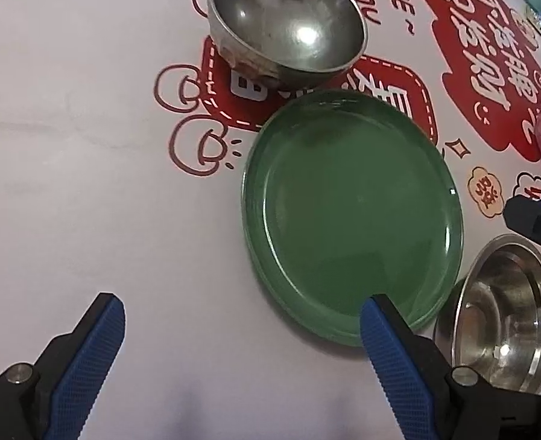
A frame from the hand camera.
Pixel (x=81, y=212) has a depth from the camera of 19.7 cm.
In camera coordinates, pixel (x=228, y=3) has a depth of 20.9 cm.
Looking at pixel (x=506, y=341) and pixel (x=474, y=60), what sits nearer the lens is pixel (x=506, y=341).
